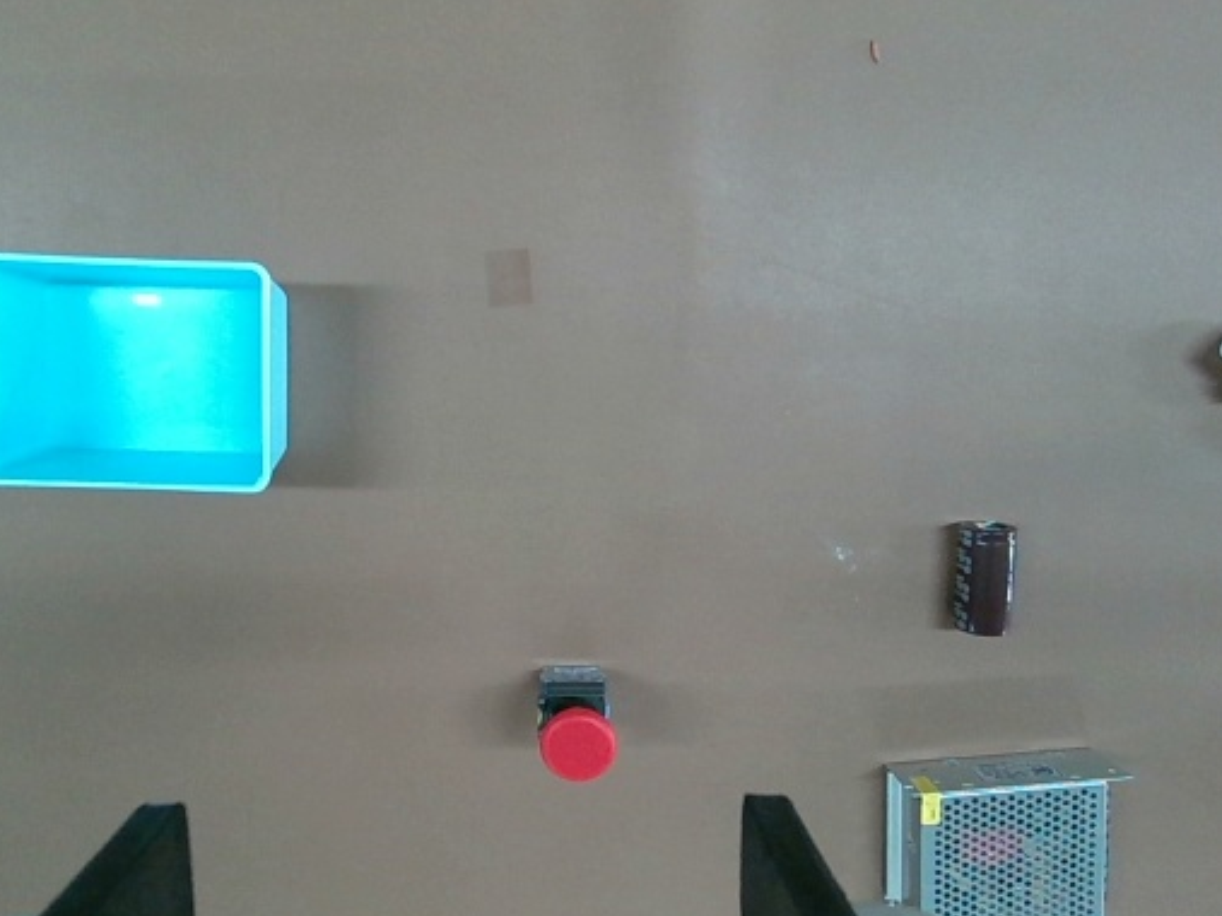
Sliding the red button over to the cyan plastic bin @ 114,372 would move it in the image in this vertical direction: up.
The red button, compared to the cyan plastic bin @ 114,372, appears on the right side in the image.
